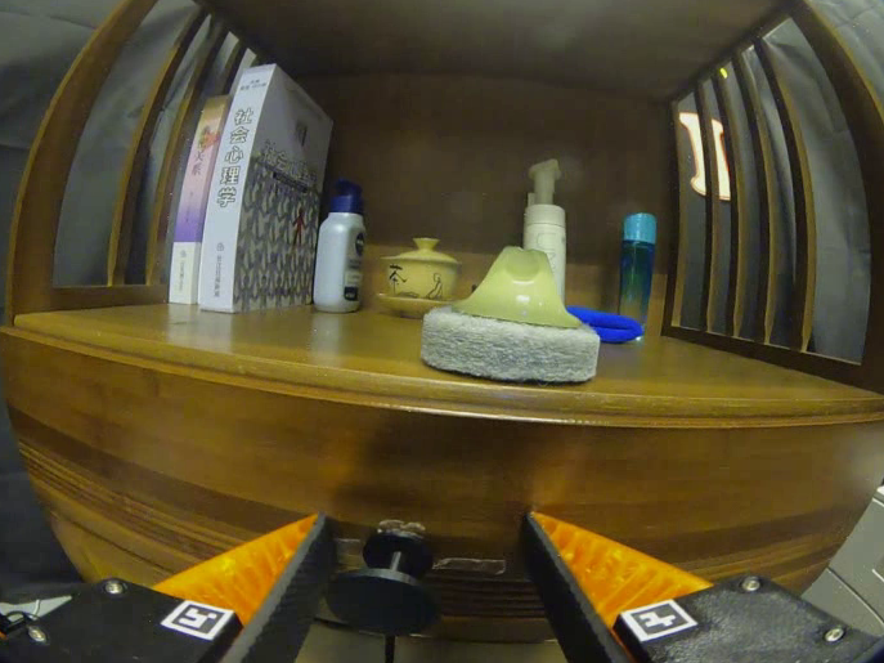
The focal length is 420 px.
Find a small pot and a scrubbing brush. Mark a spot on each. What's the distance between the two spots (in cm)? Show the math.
Small pot: at (417, 272), depth ≈ 36.4 cm
Scrubbing brush: at (503, 336), depth ≈ 15.3 cm
Difference across the image ≈ 7.8 cm
Depth difference = 36.4 − 15.3 = 21.1 cm
Total distance = √(difference across the image² + depth difference²) = √(7.8² + 21.1²) = 22.5 cm
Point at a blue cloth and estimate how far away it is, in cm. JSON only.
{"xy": [618, 330], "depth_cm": 31.7}
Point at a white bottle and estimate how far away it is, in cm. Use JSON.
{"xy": [337, 278], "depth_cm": 35.9}
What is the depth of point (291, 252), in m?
0.39
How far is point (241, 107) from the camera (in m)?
0.27
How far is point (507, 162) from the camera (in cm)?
45.8
